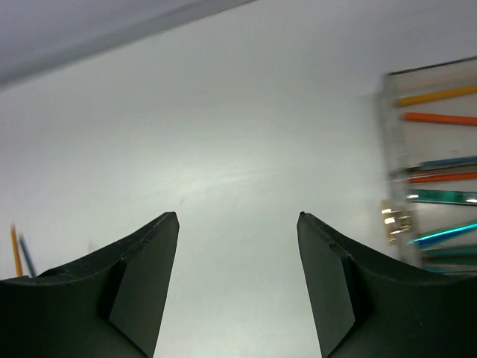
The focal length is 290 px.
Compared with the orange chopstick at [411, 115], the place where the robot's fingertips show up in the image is lower.
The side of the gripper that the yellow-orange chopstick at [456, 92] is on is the right.
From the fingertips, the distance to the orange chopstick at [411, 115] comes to 22.8 centimeters.
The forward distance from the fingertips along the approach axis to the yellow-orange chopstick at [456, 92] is 15.6 centimeters.
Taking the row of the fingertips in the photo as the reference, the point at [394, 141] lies above it.
